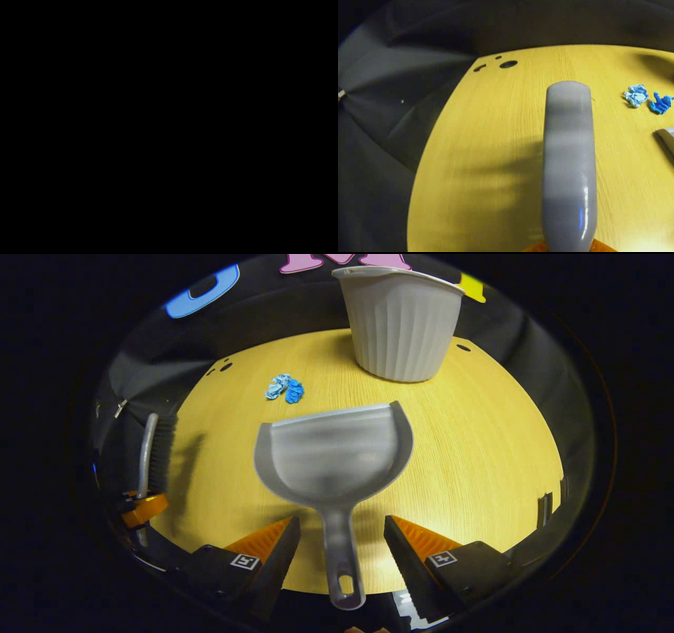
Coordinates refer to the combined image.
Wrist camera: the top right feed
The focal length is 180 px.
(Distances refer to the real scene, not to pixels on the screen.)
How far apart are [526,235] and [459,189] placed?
4.67 inches

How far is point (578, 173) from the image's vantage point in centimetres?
9.1

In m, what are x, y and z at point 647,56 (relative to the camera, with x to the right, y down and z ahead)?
(0.406, -0.285, 0.401)

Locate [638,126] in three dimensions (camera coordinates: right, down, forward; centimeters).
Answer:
(20.5, -0.9, 22.6)

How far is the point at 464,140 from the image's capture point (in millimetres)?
308

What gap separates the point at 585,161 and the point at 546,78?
327 millimetres

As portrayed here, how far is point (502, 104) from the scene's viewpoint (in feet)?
1.149

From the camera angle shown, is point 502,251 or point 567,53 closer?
point 502,251

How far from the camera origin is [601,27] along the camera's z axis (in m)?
0.424

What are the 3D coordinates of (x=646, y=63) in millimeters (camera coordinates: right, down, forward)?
(366, -233, 369)

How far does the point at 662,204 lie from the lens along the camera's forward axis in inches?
5.11

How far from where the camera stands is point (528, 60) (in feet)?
1.594

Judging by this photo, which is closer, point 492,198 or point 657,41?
point 492,198

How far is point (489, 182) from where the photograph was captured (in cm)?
23.1

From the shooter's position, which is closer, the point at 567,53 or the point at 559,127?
the point at 559,127

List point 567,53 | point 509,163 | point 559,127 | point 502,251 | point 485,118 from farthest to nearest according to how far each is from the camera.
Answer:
point 567,53, point 485,118, point 509,163, point 502,251, point 559,127

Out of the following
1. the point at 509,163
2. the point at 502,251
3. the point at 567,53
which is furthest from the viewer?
the point at 567,53

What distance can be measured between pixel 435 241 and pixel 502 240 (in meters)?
0.108

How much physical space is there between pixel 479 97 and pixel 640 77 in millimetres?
376

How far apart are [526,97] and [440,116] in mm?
197

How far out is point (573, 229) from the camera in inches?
2.99

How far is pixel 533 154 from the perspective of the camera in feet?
0.795

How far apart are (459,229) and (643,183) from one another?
0.248 meters
